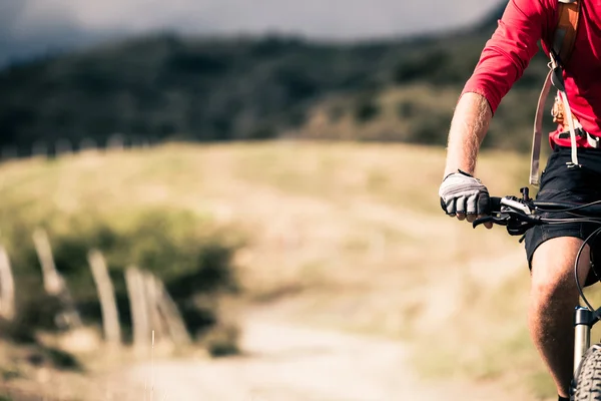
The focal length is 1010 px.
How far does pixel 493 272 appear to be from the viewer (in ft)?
80.4

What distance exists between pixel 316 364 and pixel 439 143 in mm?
57055

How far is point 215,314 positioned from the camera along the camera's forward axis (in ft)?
90.5

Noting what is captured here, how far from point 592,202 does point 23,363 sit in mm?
11774

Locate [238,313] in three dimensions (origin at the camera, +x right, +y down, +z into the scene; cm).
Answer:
(-223, 408, 3666)

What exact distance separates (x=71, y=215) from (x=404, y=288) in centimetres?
1533

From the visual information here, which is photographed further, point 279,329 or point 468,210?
point 279,329

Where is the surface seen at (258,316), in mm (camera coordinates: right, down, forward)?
(-1509, 4199, 36750)

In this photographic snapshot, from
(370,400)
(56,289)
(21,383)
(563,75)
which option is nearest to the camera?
(563,75)

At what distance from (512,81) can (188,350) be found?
21.1m

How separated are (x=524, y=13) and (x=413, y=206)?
168 ft

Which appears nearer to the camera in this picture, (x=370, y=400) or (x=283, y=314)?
(x=370, y=400)

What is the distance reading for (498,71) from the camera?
11.7ft

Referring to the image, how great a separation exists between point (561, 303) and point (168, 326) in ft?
75.9

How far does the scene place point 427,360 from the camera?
1572 centimetres

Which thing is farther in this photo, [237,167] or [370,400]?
[237,167]

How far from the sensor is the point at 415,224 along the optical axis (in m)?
50.7

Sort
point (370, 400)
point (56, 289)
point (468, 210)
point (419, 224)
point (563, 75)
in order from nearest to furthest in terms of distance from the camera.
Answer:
point (468, 210) → point (563, 75) → point (370, 400) → point (56, 289) → point (419, 224)

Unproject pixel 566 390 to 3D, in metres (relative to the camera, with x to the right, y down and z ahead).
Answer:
(0.95, 0.68, 3.61)

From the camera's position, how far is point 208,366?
20547 millimetres

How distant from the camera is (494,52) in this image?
3.61 metres

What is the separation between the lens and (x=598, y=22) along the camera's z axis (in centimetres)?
362

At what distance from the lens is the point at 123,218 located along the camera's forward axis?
2742cm
